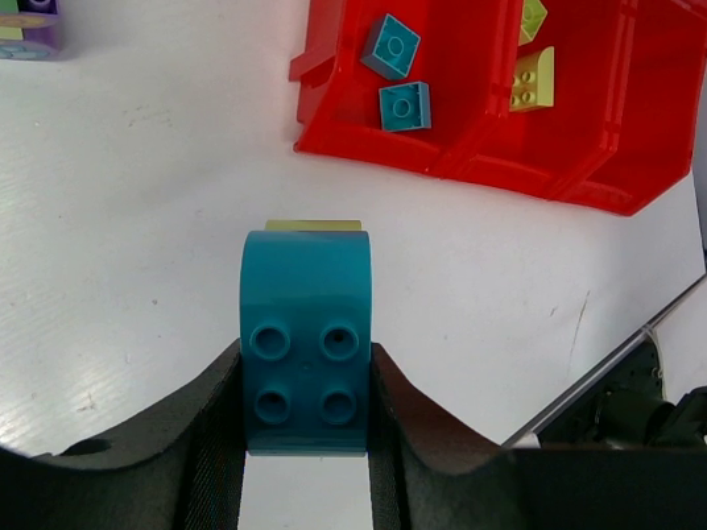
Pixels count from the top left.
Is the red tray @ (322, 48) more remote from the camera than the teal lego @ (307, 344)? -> yes
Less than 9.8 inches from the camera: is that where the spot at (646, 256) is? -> no
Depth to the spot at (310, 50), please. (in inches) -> ~12.9 inches
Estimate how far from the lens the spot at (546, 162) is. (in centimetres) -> ~44.8 centimetres
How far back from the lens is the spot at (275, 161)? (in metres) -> ~0.356 metres
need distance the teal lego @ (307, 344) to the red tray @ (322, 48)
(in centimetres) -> ~24.2 centimetres
